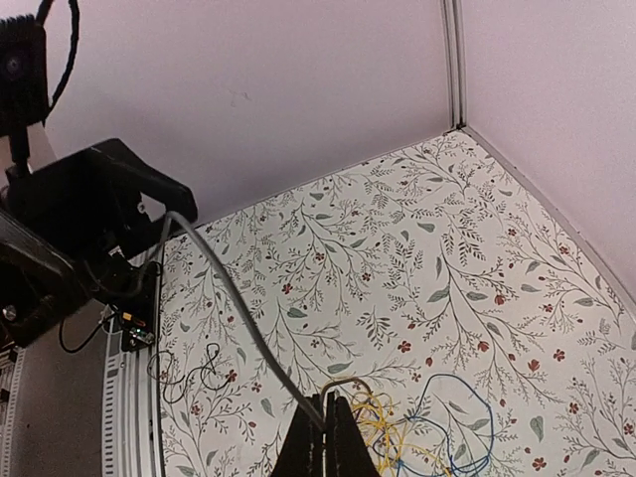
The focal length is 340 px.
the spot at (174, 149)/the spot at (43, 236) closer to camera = spot at (43, 236)
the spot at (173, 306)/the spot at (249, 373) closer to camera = spot at (249, 373)
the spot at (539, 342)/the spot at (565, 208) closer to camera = spot at (539, 342)
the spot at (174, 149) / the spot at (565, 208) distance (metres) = 0.744
